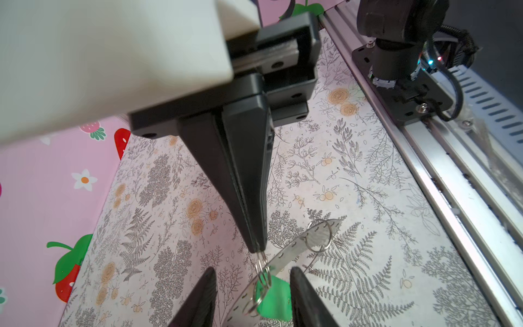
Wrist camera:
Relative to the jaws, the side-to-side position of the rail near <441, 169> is 24 centimetres right.
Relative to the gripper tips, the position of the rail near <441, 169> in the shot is higher.
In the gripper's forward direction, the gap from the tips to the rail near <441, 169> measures 15 centimetres.
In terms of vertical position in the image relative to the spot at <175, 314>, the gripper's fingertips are further up.
